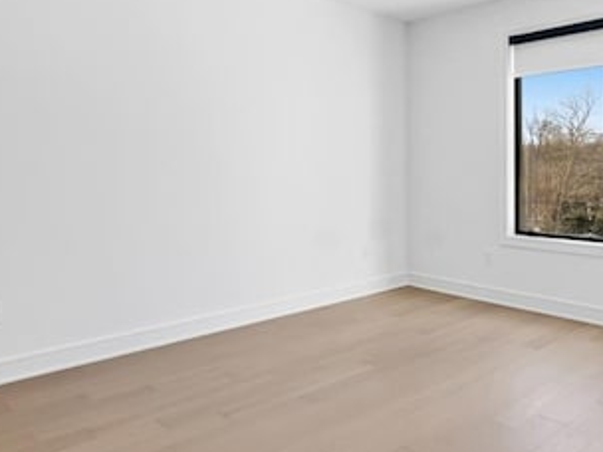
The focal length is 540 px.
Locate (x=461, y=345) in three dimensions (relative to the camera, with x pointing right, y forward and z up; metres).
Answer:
(1.10, 3.52, -0.81)

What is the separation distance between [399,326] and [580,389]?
62.0 inches

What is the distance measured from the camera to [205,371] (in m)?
3.43

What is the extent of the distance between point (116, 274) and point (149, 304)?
31 cm

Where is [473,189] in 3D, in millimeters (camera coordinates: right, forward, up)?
(1605, 4743, 342)

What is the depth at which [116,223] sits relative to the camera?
3806mm

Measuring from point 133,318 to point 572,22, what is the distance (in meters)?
3.88

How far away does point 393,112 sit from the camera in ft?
17.2

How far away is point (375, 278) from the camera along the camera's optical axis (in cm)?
524

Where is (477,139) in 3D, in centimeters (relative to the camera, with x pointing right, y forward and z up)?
(163, 467, 80)

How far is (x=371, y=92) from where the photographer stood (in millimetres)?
5059

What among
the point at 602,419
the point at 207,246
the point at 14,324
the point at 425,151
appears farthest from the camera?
the point at 425,151

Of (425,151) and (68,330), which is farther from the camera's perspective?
(425,151)

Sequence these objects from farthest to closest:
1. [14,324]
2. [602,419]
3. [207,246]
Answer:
[207,246], [14,324], [602,419]

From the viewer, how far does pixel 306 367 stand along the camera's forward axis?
3365mm

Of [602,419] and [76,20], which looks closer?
[602,419]

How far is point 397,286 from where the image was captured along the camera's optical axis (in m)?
5.39

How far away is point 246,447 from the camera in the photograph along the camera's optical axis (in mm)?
2461

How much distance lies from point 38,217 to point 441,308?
2.96m

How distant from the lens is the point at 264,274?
4488mm

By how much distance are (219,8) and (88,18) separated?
0.90 metres

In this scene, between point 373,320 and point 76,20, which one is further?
point 373,320

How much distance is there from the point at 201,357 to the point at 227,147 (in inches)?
60.4
